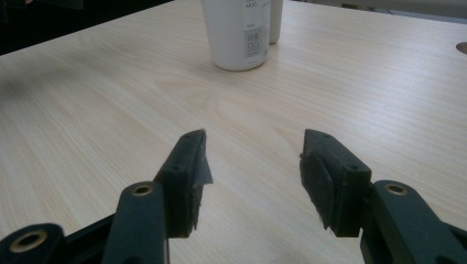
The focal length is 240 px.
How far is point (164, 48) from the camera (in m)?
0.342
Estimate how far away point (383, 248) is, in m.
0.063
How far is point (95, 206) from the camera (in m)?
0.160
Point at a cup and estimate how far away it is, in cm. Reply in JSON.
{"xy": [237, 33], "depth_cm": 24.2}
